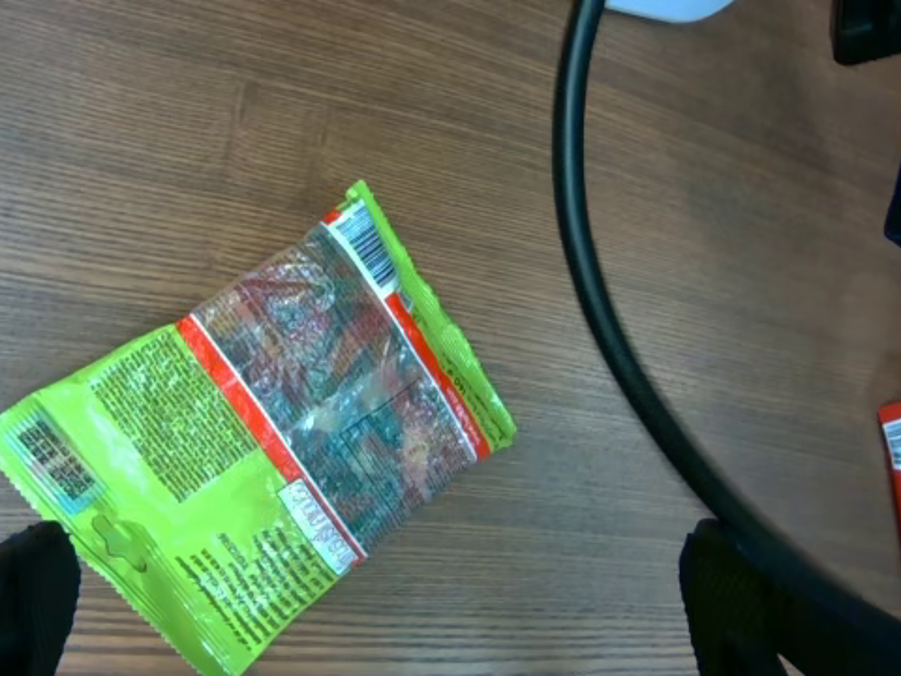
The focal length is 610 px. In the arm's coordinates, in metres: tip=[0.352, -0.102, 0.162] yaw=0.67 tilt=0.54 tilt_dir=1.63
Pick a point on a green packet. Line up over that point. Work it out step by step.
Green packet: at (244, 444)
Spot straight below the gripper: (250, 415)
Offset right in the picture ≈ -0.002 m
Offset up in the picture ≈ -0.012 m
Picture right, in the arm's axes = (cos(yaw), sin(yaw)) = (cos(0.67), sin(0.67)) = (0.784, 0.621)
Picture up, in the arm's axes = (-sin(yaw), cos(yaw)) = (-0.621, 0.784)
Move = offset right * picture right + offset up * picture up = -0.002 * (0.784, 0.621) + (-0.012) * (-0.621, 0.784) = (0.006, -0.011) m
New position = tip + move = (0.352, -0.102) + (0.006, -0.011) = (0.358, -0.113) m
Distance to move = sqrt(0.006^2 + (-0.011)^2) = 0.013 m
Lined up before moving (within 0.02 m)? 0.013 < 0.02, so yes
